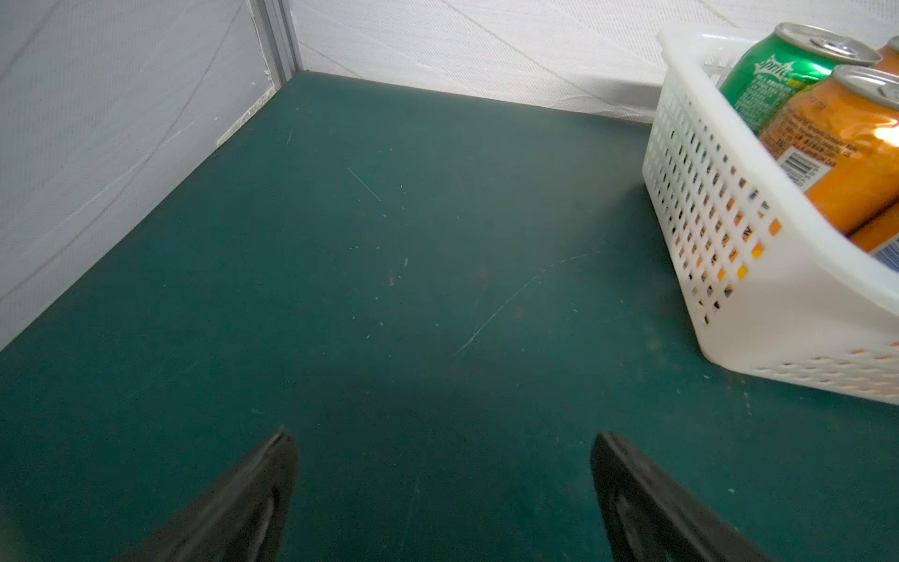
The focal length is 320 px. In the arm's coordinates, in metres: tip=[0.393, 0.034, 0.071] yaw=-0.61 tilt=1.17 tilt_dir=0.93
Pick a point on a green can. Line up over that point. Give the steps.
Green can: pixel (797, 55)
Where the gripper would land: (436, 487)
Offset right in the image ≈ 0.201 m
Offset up in the image ≈ 0.182 m
Image right, in the arm's axes = (cos(yaw), sin(yaw)) = (cos(-0.61), sin(-0.61)) = (0.820, -0.573)
Image up, in the arm's axes = (-sin(yaw), cos(yaw)) = (0.573, 0.820)
Move = offset right × image right + offset up × image up = 0.201 × (0.820, -0.573) + 0.182 × (0.573, 0.820) = (0.269, 0.034) m
Target = tip + move = (0.393, 0.034) + (0.269, 0.034) = (0.662, 0.068) m
Distance to move = √(0.269² + 0.034²) = 0.271 m
Already lined up (within 0.02 m)? 0.271 ≥ 0.02, so no
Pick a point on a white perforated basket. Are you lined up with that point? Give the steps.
White perforated basket: pixel (791, 299)
Where the gripper would land: (436, 487)
Offset right in the image ≈ 0.148 m
Offset up in the image ≈ 0.054 m
Image right, in the arm's axes = (cos(yaw), sin(yaw)) = (cos(-0.61), sin(-0.61)) = (0.820, -0.573)
Image up, in the arm's axes = (-sin(yaw), cos(yaw)) = (0.573, 0.820)
Move = offset right × image right + offset up × image up = 0.148 × (0.820, -0.573) + 0.054 × (0.573, 0.820) = (0.152, -0.041) m
Target = tip + move = (0.393, 0.034) + (0.152, -0.041) = (0.545, -0.007) m
Distance to move = √(0.152² + (-0.041)²) = 0.157 m
Lined up (within 0.02 m)? 0.157 ≥ 0.02, so no
